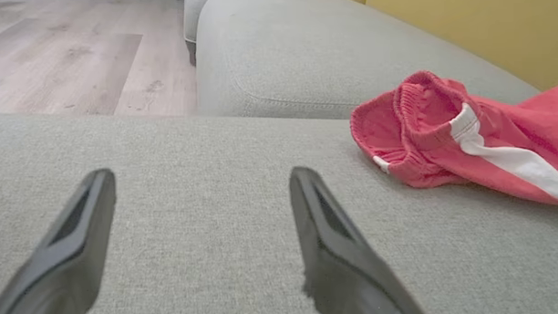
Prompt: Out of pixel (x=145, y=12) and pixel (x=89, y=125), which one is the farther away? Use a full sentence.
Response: Depth comparison of pixel (x=145, y=12) and pixel (x=89, y=125): the farther is pixel (x=145, y=12).

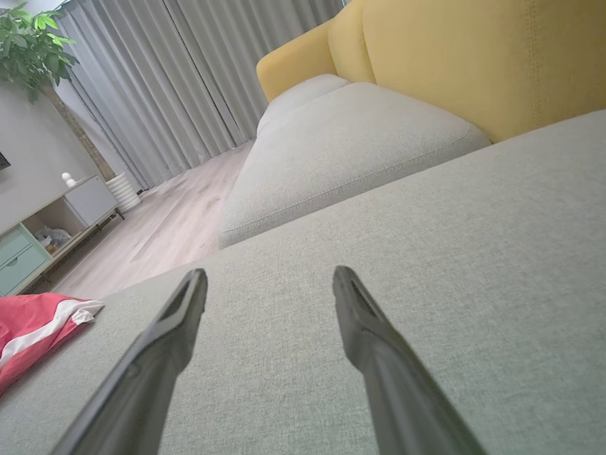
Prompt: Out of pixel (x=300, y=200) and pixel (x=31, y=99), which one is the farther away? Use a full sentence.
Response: Depth comparison of pixel (x=300, y=200) and pixel (x=31, y=99): the farther is pixel (x=31, y=99).

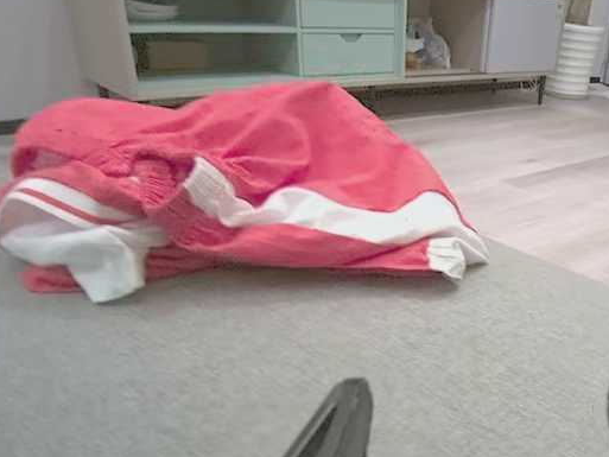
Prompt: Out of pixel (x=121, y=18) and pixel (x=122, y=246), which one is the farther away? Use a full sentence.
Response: Depth comparison of pixel (x=121, y=18) and pixel (x=122, y=246): the farther is pixel (x=121, y=18).

